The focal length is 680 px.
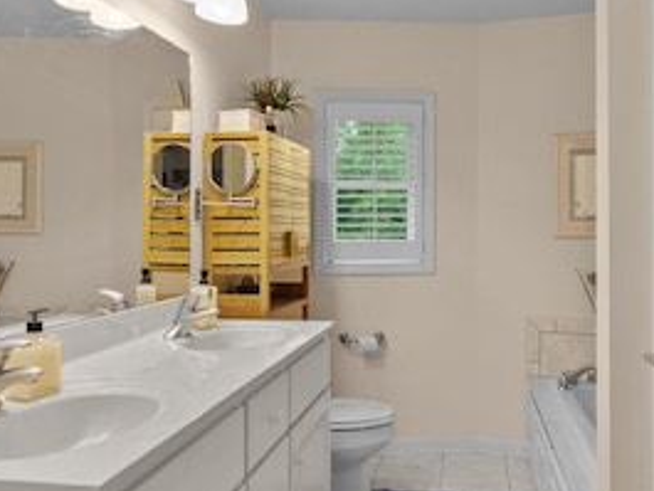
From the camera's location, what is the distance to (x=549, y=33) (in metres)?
3.36

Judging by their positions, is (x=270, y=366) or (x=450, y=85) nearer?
(x=270, y=366)

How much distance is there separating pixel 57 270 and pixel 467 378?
2340 mm

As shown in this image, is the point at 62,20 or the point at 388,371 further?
the point at 388,371

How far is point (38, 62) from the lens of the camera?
175cm

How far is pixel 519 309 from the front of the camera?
11.4 feet

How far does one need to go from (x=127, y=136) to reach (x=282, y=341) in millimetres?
787

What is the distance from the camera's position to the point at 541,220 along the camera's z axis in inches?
136

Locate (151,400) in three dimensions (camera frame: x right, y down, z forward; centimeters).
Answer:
(-35, 31, 143)

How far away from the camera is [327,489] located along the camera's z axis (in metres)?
2.30

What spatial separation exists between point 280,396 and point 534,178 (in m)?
2.16

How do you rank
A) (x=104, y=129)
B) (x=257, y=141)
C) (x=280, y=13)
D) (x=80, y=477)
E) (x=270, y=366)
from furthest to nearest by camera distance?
1. (x=280, y=13)
2. (x=257, y=141)
3. (x=104, y=129)
4. (x=270, y=366)
5. (x=80, y=477)

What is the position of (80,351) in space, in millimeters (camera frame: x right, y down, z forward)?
(-648, 280, 1882)

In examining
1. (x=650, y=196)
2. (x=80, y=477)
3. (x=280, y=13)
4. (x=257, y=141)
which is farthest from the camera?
(x=280, y=13)

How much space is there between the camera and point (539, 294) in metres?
3.44

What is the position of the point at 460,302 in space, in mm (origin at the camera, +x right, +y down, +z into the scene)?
(717, 296, 3554)

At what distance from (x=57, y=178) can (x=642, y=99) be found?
1.44 metres

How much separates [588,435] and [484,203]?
1.43 m

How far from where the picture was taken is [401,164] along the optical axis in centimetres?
357

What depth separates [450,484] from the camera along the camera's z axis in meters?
3.16

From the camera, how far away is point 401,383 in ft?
11.7

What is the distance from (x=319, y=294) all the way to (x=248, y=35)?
134 cm
